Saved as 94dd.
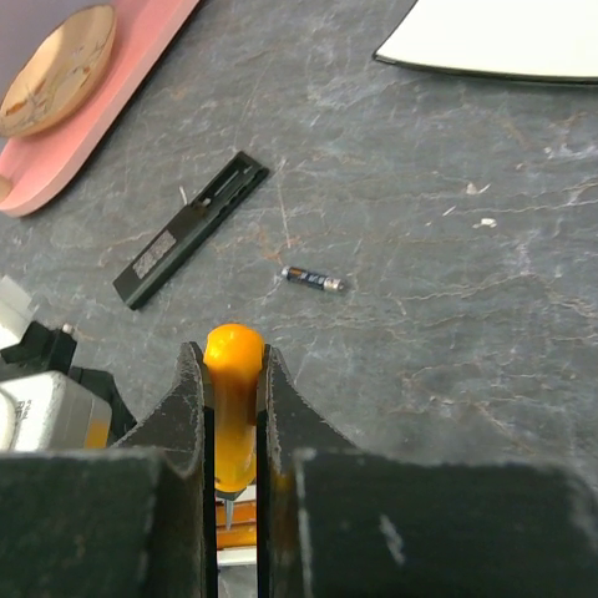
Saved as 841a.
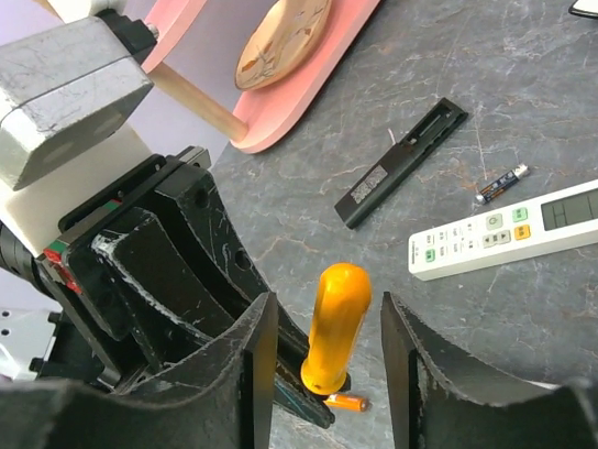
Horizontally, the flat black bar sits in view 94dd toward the left.
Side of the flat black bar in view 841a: right.
